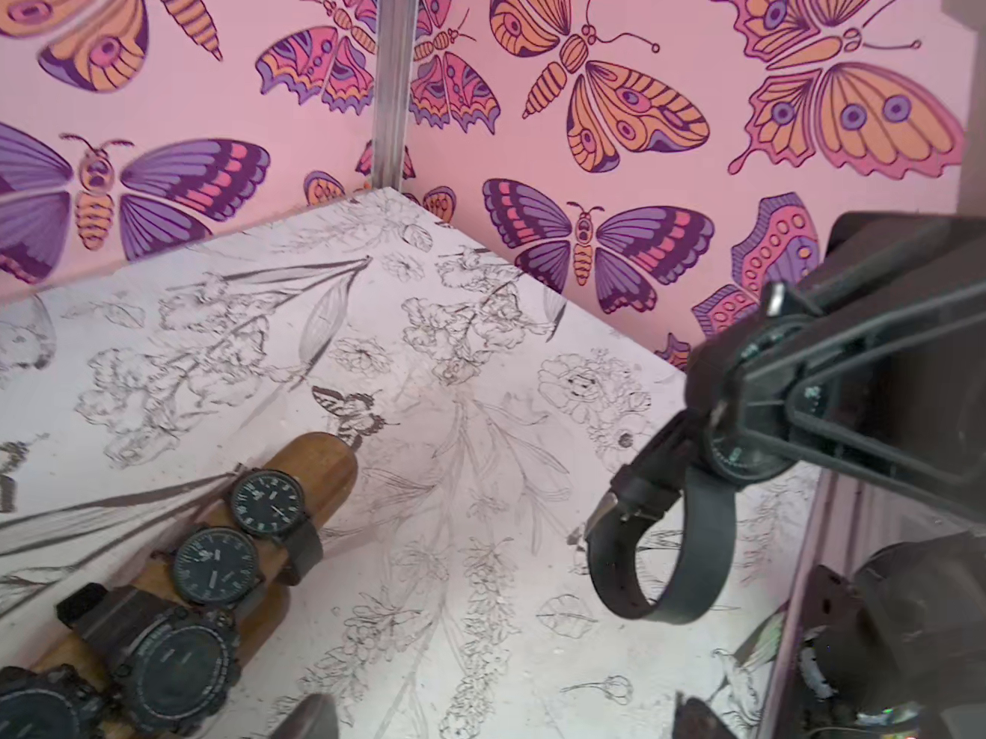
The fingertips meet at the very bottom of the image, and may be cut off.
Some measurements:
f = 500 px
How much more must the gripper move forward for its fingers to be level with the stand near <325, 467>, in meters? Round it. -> Approx. 0.23 meters.
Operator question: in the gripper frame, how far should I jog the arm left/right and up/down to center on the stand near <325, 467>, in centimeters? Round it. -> Left by 12 centimeters, down by 8 centimeters.
